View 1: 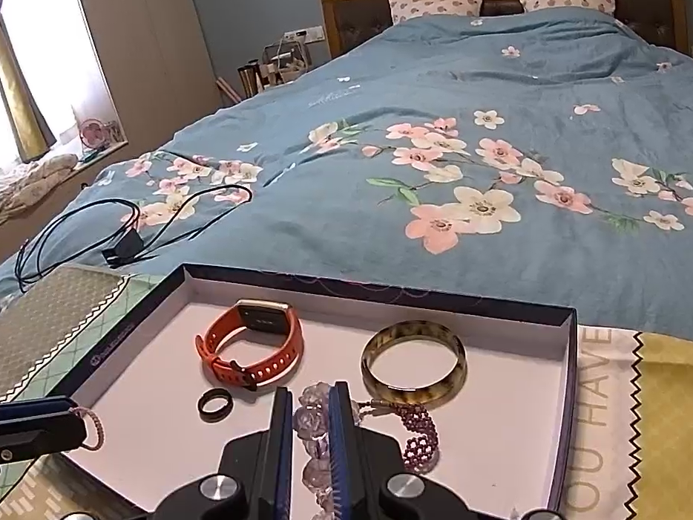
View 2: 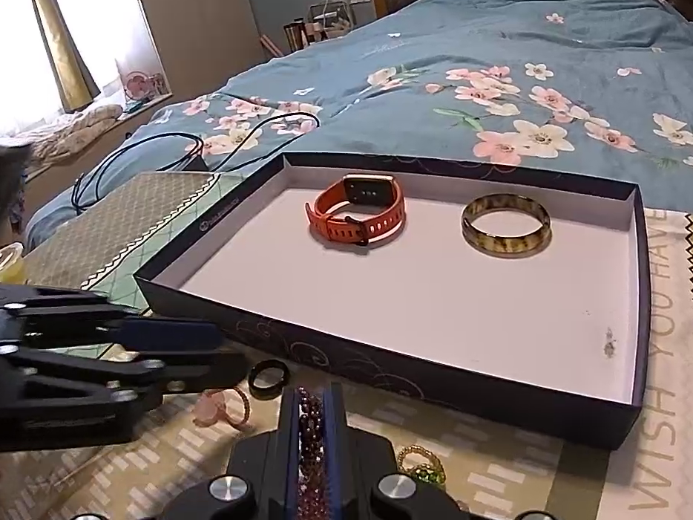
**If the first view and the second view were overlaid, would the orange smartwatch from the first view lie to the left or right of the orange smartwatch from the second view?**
Left

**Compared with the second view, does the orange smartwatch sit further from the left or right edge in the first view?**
Right

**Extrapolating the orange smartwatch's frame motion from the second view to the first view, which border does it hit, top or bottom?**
Bottom

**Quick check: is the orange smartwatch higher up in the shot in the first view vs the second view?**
No

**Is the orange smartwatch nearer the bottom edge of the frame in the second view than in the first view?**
No

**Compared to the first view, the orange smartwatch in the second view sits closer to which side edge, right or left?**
Right

